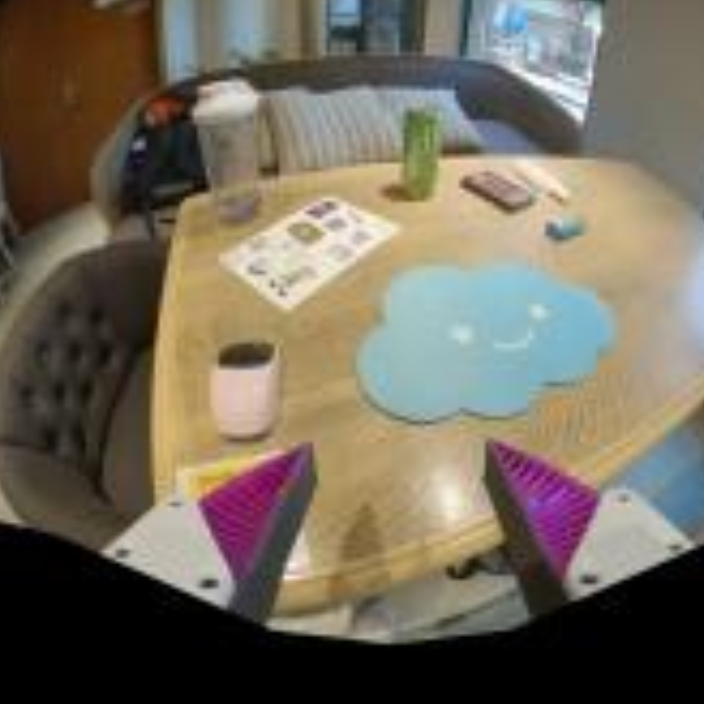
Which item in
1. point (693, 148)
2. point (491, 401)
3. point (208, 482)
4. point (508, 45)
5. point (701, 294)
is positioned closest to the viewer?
point (208, 482)

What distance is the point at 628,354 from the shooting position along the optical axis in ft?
1.14

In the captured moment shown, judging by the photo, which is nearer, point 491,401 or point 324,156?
point 491,401

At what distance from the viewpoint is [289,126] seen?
1115 millimetres

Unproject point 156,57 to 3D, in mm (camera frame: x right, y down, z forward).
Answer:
(-1599, -2126, 1860)

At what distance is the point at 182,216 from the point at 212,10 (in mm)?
2531

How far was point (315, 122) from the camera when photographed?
3.696 feet

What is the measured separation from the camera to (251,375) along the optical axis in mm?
324

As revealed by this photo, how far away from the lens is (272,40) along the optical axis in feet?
6.65

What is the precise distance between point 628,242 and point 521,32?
199.6 centimetres

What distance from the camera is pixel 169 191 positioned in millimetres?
1000

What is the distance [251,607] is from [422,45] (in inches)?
122.91

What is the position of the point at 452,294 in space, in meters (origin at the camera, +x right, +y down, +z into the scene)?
(0.116, -0.066, 0.419)

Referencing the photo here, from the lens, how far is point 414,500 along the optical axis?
10.99 inches

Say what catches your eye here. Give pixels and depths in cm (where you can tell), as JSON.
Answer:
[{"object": "printed sheet", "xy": [306, 251], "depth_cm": 48.0}, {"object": "clear jug", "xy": [229, 143]}, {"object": "grey chair", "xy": [66, 367]}, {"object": "round wooden table", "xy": [641, 375], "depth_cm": 32.8}, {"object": "green cup", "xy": [418, 152], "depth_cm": 50.1}, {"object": "light blue cloud-shaped mouse mat", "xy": [482, 341], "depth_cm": 37.3}]

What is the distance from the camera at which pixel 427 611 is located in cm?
73.6

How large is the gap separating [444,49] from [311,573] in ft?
9.57

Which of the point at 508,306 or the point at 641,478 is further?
the point at 641,478
